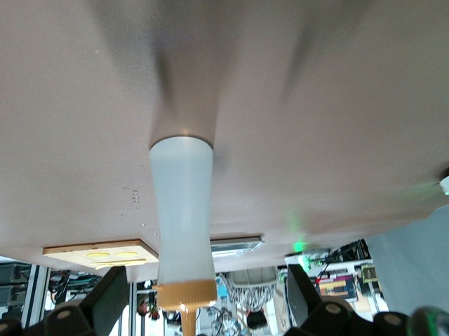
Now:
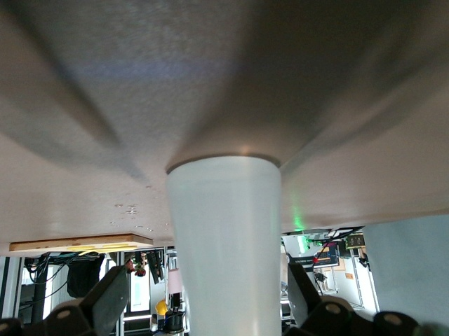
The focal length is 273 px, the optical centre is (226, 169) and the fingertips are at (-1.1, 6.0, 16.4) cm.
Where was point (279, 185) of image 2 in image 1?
[209, 160]
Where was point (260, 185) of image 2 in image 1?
[195, 159]
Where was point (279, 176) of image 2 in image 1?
[210, 153]
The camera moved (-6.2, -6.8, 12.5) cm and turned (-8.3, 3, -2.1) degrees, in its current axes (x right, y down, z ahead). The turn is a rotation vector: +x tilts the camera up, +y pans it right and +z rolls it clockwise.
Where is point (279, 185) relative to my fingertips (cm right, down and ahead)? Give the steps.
In image 1: (209, 160)
Lens distortion: small
Without the rotation = (209, 160) rotated by (8.3, -3, 2.1) degrees = (195, 119)
Shift in x = 195 - 279 = -84 px
Pixels from centre = 195 - 226 = -31 px
Depth = (focal length * move right - pixels from centre * move ahead) / shift = (273 * (-6.2) - (-31) * 12.5) / (-84) = (-1692.6 - (-387.5)) / (-84) = -1305.1 / (-84) = 15.5 cm
Right of the camera = (x - centre x) * depth / focal length = (279 - 226) * 15.5 / 273 = 3.0 cm
Down from the camera = (y - centre y) * depth / focal length = (185 - 169) * 15.5 / 273 = 0.9 cm
Offset = (right, down, depth) - fingertips = (3.0, 0.9, 15.5) - (-1.1, 6.0, 16.4) = (4.1, -5.1, -0.9) cm
Between the fingers? no
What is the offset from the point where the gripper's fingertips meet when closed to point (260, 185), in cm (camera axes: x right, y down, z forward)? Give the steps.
In image 1: (195, 159)
Lens distortion: small
Without the rotation = (195, 159) rotated by (8.3, -3, 2.1) degrees = (181, 117)
Shift in x = 181 - 260 = -79 px
Pixels from centre = 181 - 226 = -45 px
Depth = (focal length * move right - pixels from centre * move ahead) / shift = (273 * (-6.2) - (-45) * 12.5) / (-79) = (-1692.6 - (-562.5)) / (-79) = -1130.1 / (-79) = 14.3 cm
Right of the camera = (x - centre x) * depth / focal length = (260 - 226) * 14.3 / 273 = 1.8 cm
Down from the camera = (y - centre y) * depth / focal length = (185 - 169) * 14.3 / 273 = 0.8 cm
Offset = (right, down, depth) - fingertips = (1.8, 0.8, 14.3) - (-1.1, 6.0, 16.4) = (2.9, -5.2, -2.1) cm
Between the fingers? no
